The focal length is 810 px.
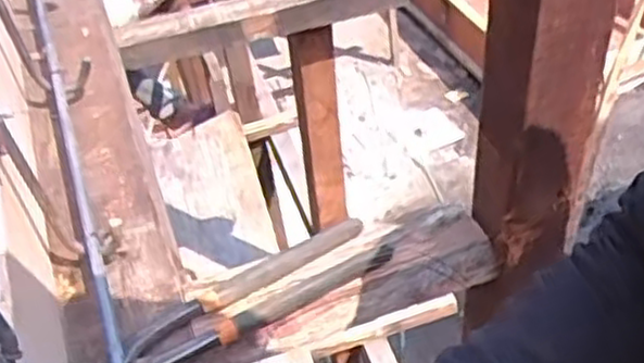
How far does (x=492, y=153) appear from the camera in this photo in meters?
0.541

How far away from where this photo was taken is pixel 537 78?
1.464ft

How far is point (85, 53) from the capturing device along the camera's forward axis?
78.5 centimetres

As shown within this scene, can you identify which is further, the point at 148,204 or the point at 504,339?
the point at 148,204

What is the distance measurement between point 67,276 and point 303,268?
0.547 ft

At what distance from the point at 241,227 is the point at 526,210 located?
126.5cm

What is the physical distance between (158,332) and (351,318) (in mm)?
131

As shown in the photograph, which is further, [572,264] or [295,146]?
[295,146]

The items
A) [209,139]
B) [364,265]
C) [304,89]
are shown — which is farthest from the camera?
[209,139]

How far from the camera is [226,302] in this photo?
551 mm

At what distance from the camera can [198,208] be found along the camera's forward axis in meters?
1.764

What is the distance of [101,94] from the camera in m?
0.731

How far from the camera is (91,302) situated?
1.851ft

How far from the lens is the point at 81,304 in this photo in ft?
1.852

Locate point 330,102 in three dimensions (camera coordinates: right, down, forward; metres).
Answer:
(0.014, -0.116, 1.210)

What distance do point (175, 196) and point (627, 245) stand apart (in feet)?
5.075

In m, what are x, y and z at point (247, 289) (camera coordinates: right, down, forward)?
(-0.051, 0.075, 0.558)

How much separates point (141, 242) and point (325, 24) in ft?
1.809

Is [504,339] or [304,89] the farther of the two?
[304,89]

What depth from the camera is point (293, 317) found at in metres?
0.550

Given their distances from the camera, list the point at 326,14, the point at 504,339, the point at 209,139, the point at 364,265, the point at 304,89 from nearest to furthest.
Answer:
the point at 504,339 < the point at 364,265 < the point at 326,14 < the point at 304,89 < the point at 209,139

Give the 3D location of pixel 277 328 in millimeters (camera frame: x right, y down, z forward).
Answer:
(-30, 101, 549)

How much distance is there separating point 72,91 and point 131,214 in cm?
15.8
